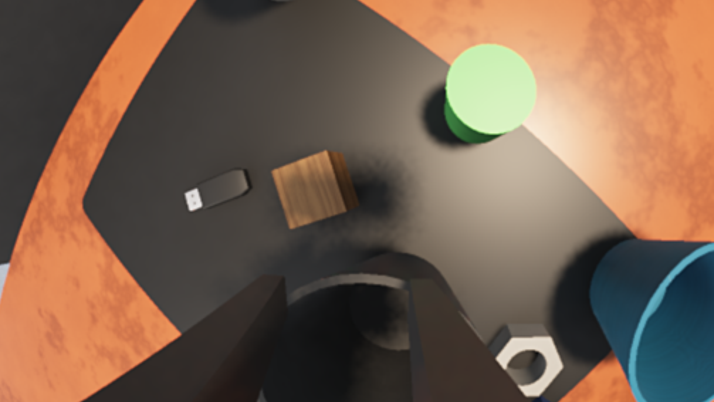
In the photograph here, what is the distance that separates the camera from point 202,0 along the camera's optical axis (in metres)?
0.232

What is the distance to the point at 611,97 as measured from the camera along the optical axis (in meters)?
0.182

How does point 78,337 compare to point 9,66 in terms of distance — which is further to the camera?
point 9,66

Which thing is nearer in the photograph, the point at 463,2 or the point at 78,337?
the point at 463,2

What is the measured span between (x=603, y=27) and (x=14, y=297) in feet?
2.045

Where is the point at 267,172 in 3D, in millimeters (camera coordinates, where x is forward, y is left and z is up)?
(230, 55, 17)

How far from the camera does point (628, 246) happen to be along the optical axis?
0.171 m

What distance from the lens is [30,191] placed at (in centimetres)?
60.8

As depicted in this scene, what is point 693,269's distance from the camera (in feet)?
0.490

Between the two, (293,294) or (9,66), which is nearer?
(293,294)

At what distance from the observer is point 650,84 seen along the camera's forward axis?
0.574ft

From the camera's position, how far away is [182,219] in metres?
0.247

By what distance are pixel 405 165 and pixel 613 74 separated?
139 millimetres

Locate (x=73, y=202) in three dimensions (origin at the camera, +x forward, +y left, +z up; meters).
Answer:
(0.276, 0.254, -0.003)

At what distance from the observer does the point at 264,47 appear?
224 mm

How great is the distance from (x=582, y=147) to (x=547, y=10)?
83 mm

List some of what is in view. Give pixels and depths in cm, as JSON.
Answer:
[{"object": "cup", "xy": [349, 357], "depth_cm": 19.7}, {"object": "block", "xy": [315, 188], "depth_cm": 19.1}, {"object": "nut", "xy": [540, 367], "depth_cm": 19.2}, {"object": "plug", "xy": [220, 189], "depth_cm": 22.9}, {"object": "cylinder", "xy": [489, 93], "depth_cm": 14.1}]

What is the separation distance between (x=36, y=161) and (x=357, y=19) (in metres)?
0.739
